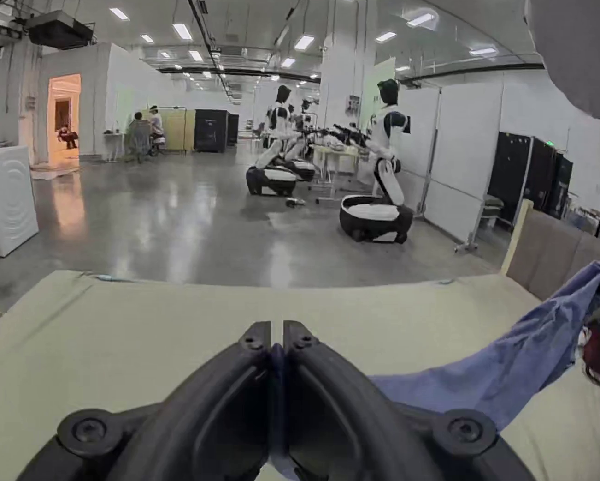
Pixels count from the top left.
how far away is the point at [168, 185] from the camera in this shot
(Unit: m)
3.70 m
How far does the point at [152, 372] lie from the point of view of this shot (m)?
0.47 m
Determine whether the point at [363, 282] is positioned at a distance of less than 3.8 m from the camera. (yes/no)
yes
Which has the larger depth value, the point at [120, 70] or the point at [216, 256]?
the point at [120, 70]
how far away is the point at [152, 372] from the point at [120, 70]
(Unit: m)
7.36 m
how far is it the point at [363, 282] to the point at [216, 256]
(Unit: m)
1.14 m
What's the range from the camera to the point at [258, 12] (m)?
5.93 m
